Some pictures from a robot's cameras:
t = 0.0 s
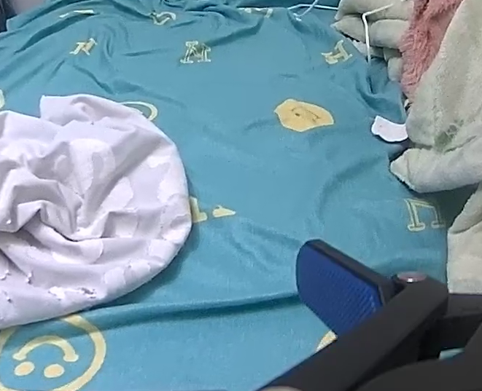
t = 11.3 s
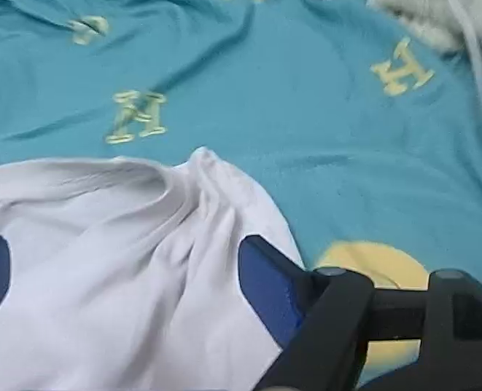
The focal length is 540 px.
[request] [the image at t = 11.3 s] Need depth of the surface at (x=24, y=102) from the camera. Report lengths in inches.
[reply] 17.6
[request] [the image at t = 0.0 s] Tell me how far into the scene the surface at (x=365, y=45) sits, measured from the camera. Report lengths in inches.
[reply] 31.1
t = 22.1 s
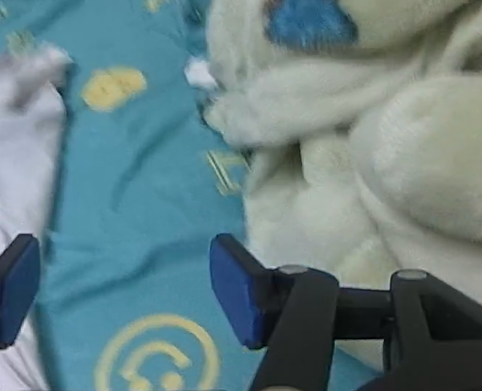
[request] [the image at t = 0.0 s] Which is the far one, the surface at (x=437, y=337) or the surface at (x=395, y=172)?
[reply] surface at (x=395, y=172)
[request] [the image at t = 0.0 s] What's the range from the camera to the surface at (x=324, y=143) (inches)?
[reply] 21.9
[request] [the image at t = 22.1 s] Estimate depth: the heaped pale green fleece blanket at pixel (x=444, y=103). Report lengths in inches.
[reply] 7.2
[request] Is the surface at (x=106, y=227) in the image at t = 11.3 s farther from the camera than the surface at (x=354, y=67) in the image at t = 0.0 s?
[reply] No.
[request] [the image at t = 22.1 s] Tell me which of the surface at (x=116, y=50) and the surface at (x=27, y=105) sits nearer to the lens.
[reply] surface at (x=27, y=105)
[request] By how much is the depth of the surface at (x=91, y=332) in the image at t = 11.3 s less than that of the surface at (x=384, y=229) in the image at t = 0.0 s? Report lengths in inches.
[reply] 8.0
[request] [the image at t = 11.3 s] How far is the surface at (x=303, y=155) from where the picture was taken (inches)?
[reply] 13.6
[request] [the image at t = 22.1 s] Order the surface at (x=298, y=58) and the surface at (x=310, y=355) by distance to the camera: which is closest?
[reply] surface at (x=310, y=355)
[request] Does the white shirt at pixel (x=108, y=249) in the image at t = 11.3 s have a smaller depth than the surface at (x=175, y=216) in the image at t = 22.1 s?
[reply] Yes.
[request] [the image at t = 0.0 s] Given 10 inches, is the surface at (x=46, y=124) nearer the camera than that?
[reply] No.
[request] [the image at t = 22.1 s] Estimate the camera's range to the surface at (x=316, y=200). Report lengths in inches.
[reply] 10.9
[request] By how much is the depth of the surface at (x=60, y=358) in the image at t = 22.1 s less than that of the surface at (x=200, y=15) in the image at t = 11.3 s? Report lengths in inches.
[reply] 6.4
